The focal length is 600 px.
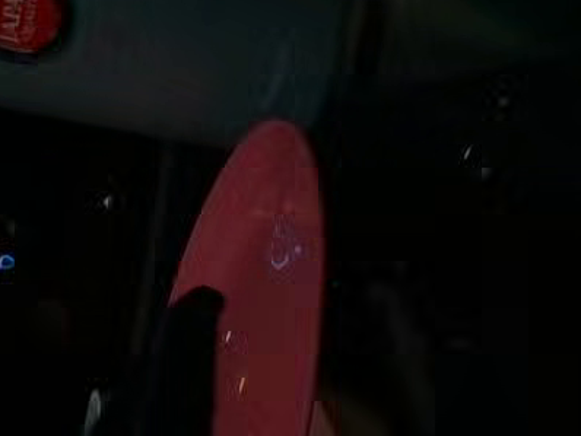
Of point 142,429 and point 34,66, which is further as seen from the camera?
point 34,66

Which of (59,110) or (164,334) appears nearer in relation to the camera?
(164,334)

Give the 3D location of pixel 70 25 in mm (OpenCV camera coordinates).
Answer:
(-101, -89, 269)

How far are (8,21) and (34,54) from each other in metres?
0.018

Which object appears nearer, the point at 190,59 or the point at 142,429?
the point at 142,429

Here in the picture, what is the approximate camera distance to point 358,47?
0.348 meters

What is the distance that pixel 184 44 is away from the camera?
0.294 m

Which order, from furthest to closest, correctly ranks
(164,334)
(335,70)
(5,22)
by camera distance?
1. (335,70)
2. (5,22)
3. (164,334)

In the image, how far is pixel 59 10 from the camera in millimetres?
265

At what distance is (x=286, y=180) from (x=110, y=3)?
0.408 feet

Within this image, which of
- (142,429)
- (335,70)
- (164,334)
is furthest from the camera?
(335,70)

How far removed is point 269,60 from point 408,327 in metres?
0.248

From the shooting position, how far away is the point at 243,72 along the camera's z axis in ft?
1.020

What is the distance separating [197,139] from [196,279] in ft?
0.286

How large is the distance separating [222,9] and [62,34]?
0.080m

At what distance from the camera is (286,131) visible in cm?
23.2

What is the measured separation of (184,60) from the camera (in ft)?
0.973

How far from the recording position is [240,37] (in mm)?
306

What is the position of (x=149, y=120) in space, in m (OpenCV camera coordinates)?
(-0.075, -0.052, 0.312)

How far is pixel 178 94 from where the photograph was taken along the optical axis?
30.4 centimetres

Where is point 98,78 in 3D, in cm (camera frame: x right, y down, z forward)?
(-9.4, -6.8, 28.6)

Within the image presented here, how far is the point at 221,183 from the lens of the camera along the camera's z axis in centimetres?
27.7

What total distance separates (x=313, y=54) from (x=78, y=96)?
0.126 metres
